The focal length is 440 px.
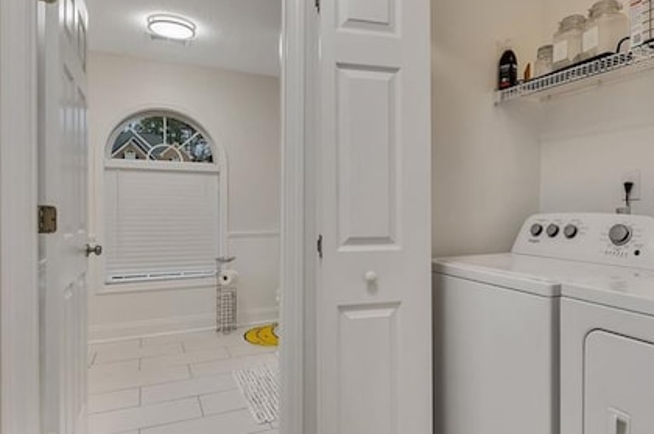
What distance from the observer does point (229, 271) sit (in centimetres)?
438

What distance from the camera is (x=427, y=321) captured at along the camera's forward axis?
1550 millimetres

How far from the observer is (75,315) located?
6.65 feet

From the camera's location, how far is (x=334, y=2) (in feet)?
4.82

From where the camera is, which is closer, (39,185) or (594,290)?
(594,290)

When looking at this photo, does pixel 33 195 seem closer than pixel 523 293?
No

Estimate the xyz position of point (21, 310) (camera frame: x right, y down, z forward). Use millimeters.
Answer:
(-914, 281, 1493)

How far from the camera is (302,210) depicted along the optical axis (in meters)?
1.76

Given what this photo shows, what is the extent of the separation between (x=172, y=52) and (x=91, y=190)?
137 centimetres

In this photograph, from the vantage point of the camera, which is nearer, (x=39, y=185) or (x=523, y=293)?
(x=523, y=293)

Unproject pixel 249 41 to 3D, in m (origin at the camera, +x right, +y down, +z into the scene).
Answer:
(-0.60, -1.43, 3.63)

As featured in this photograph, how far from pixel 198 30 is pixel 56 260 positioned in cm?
239

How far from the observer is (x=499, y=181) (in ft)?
6.55

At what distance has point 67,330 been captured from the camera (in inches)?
73.3

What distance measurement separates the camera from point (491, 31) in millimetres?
1964

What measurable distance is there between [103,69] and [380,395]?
3812 mm

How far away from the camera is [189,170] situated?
14.4ft

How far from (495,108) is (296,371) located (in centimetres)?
146

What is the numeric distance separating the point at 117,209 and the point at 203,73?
4.83ft

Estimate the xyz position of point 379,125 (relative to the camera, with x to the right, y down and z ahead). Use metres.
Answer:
(0.19, -0.32, 1.51)

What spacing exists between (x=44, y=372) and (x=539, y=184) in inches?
85.1

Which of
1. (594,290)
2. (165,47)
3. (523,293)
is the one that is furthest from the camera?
(165,47)

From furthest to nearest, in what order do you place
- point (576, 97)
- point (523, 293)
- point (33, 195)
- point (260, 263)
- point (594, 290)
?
1. point (260, 263)
2. point (576, 97)
3. point (33, 195)
4. point (523, 293)
5. point (594, 290)
